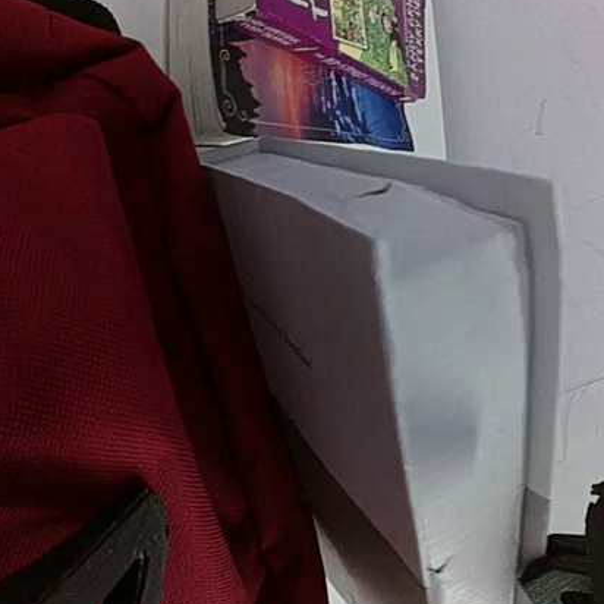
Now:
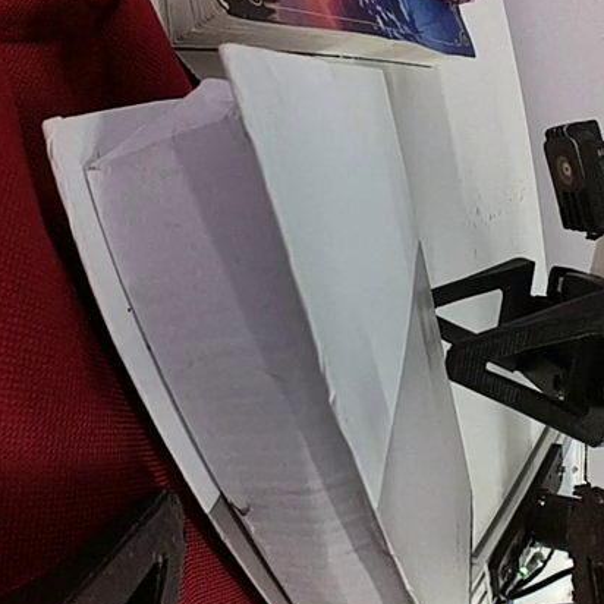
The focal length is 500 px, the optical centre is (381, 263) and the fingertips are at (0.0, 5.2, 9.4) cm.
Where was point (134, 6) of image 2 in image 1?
[175, 126]
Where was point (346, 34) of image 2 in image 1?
[308, 142]
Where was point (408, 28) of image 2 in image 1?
[360, 129]
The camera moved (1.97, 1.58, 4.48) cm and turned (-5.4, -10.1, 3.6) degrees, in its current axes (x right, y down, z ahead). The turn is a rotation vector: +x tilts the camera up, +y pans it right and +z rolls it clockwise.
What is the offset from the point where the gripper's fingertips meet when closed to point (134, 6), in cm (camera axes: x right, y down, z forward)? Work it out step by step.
Same point in image 1: (175, 126)
Lens distortion: too large to triangulate
Depth ≈ 10.1 cm
Right of the camera ≈ -6.1 cm
Down from the camera ≈ -6.3 cm
From the fingertips = (right, down, depth) - fingertips = (-6.1, -6.3, 10.1) - (0.0, 5.2, 9.4) = (-6.1, -11.5, 0.7) cm
Would closing now pinch that exact spot? no
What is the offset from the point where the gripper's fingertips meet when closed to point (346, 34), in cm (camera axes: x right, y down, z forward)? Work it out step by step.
Same point in image 1: (308, 142)
Lens distortion: too large to triangulate
Depth ≈ 21.3 cm
Right of the camera ≈ -1.6 cm
Down from the camera ≈ -10.5 cm
From the fingertips = (right, down, depth) - fingertips = (-1.6, -10.5, 21.3) - (0.0, 5.2, 9.4) = (-1.6, -15.7, 11.9) cm
Would closing now pinch that exact spot? no
